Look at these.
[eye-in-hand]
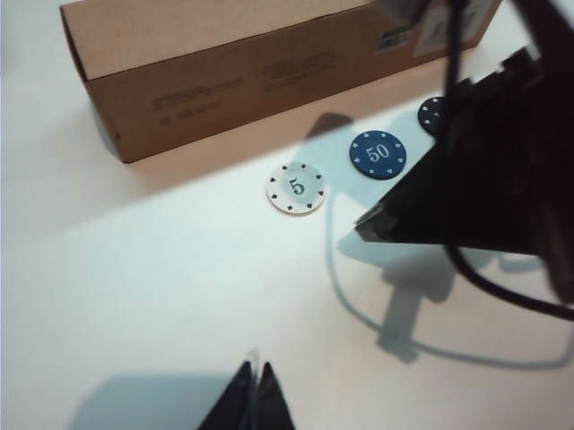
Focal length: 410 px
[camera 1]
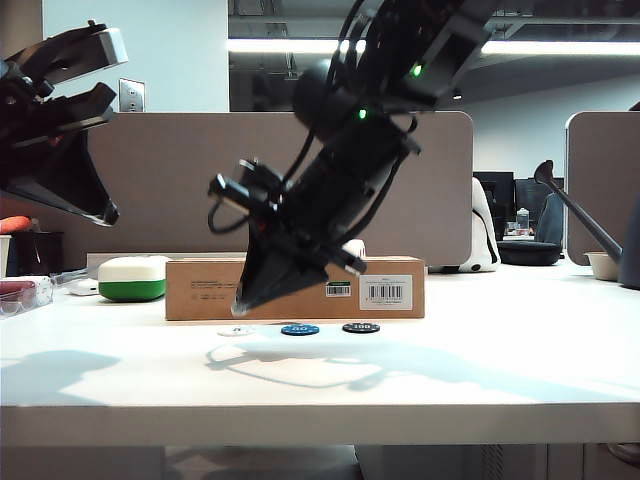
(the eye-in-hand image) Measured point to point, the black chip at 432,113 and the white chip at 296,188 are 119 mm apart.
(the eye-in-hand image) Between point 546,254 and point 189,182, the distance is 196 mm.
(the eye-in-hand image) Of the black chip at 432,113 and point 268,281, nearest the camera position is point 268,281.
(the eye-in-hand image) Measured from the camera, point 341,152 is 272 mm away.
